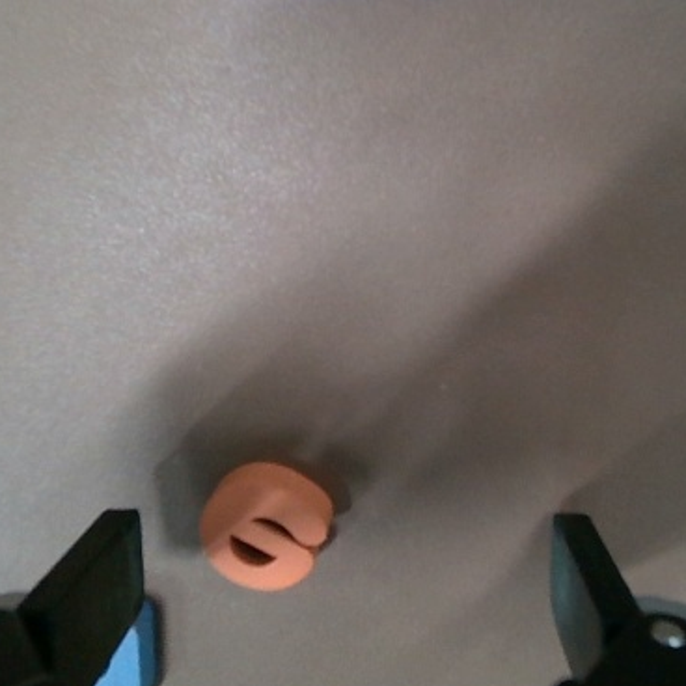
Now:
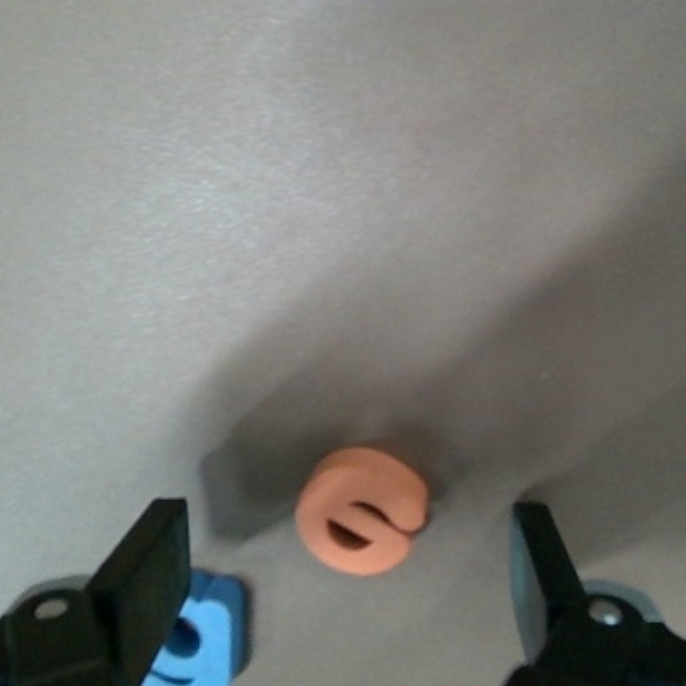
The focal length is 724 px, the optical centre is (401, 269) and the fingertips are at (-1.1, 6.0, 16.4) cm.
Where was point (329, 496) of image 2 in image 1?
[231, 513]
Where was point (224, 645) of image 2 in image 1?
[134, 664]
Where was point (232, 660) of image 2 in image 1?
[142, 679]
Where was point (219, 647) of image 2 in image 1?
[128, 666]
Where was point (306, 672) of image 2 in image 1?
out of view
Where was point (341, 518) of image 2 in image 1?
[243, 534]
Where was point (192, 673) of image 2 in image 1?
out of view
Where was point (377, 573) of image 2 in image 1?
[283, 588]
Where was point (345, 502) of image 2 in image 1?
[248, 518]
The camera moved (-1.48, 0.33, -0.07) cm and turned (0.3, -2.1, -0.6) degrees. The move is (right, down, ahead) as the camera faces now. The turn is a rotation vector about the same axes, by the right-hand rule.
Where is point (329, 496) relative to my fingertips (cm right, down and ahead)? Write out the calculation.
Match in image 1: (231, 513)
Lens distortion: small
Corrected for the turn = (231, 513) rotated by (-0.3, 2.1, 0.6) degrees = (256, 514)
Shift in x = 256 - 329 = -73 px
Pixels from centre = 256 - 401 = -145 px
Depth = (focal length * move right - pixels from centre * move ahead) / shift = (724 * (-1.48) - (-145) * (-0.07)) / (-73) = (-1071.52 - 10.15) / (-73) = -1081.67 / (-73) = 14.8 cm
Right of the camera = (x - centre x) * depth / focal length = (329 - 401) * 14.8 / 724 = -1.5 cm
Down from the camera = (y - centre y) * depth / focal length = (496 - 269) * 14.8 / 724 = 4.6 cm
Offset = (right, down, depth) - fingertips = (-1.5, 4.6, 14.8) - (-1.1, 6.0, 16.4) = (-0.4, -1.4, -1.6) cm
Between the fingers? maybe
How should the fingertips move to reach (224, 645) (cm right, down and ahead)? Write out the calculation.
Match in image 1: (134, 664)
Lens distortion: small
Corrected for the turn = (134, 664) rotated by (-0.3, 2.1, 0.6) degrees = (159, 661)
Shift in x = 159 - 224 = -65 px
Pixels from centre = 159 - 401 = -242 px
Depth = (focal length * move right - pixels from centre * move ahead) / shift = (724 * (-1.48) - (-242) * (-0.07)) / (-65) = (-1071.52 - 16.94) / (-65) = -1088.46 / (-65) = 16.7 cm
Right of the camera = (x - centre x) * depth / focal length = (224 - 401) * 16.7 / 724 = -4.1 cm
Down from the camera = (y - centre y) * depth / focal length = (645 - 269) * 16.7 / 724 = 8.7 cm
Offset = (right, down, depth) - fingertips = (-4.1, 8.7, 16.7) - (-1.1, 6.0, 16.4) = (-3.0, 2.7, 0.3) cm
Between the fingers? no
